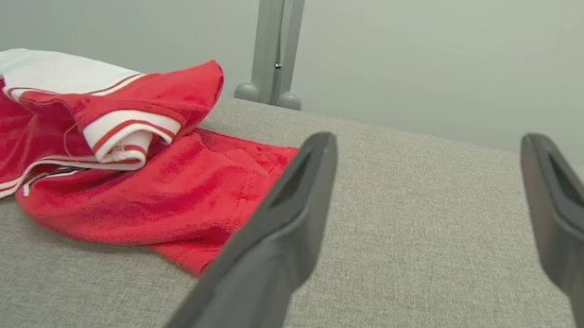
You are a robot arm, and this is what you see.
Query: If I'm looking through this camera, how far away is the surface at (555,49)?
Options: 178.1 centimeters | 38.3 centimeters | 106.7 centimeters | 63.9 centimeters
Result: 63.9 centimeters
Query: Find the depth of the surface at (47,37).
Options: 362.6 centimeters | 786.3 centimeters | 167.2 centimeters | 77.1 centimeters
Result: 77.1 centimeters
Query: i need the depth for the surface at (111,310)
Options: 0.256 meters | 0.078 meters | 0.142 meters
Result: 0.256 meters
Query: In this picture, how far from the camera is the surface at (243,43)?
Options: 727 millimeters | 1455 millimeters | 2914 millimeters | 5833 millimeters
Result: 727 millimeters
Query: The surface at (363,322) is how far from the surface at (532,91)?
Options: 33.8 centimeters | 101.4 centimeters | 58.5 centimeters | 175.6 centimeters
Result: 58.5 centimeters
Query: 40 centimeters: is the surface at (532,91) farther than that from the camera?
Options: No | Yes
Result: Yes
